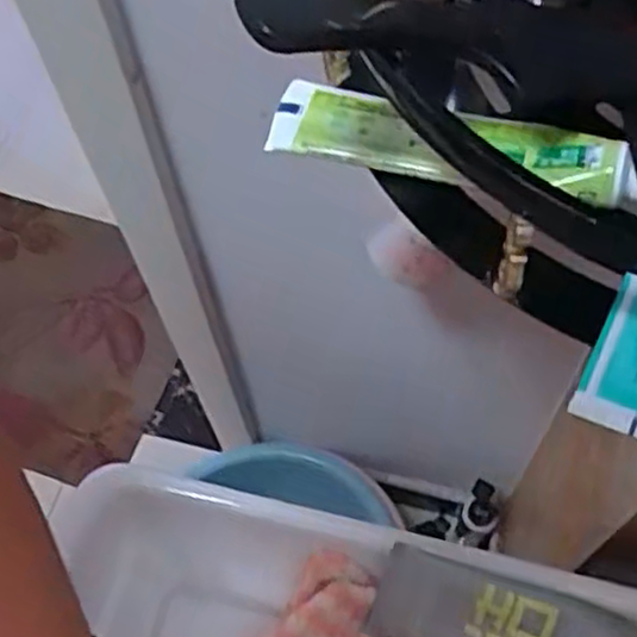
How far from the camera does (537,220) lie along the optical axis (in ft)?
0.938

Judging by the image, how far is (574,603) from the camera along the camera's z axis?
421 mm

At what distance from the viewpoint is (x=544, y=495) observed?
0.991m

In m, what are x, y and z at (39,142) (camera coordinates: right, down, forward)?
(-0.541, -0.342, 1.712)

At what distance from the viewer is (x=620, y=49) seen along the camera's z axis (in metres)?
0.360

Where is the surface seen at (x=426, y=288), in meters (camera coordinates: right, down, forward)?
(0.079, -0.021, 0.604)

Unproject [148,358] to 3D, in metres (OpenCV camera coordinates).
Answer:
(-0.267, 0.066, 1.366)

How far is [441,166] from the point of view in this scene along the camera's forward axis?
13.83 inches

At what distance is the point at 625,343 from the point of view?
0.317 m

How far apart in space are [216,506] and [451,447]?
62.8 cm

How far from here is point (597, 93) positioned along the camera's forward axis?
1.207 feet

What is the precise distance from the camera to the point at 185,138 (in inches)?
31.97

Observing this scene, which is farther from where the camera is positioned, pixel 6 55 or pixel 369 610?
pixel 6 55

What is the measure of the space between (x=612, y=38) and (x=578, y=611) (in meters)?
0.278

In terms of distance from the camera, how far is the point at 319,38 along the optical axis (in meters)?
0.280

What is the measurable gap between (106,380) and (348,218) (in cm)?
67.8

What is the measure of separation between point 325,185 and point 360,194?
1.41 inches

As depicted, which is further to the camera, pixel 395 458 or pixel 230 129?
pixel 395 458

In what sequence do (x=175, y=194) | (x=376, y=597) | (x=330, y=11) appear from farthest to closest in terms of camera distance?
1. (x=175, y=194)
2. (x=376, y=597)
3. (x=330, y=11)

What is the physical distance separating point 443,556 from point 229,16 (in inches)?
17.49

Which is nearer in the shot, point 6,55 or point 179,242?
point 179,242

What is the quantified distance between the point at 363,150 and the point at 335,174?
402mm

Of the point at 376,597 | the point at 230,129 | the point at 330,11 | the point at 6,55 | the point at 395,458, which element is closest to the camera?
the point at 330,11
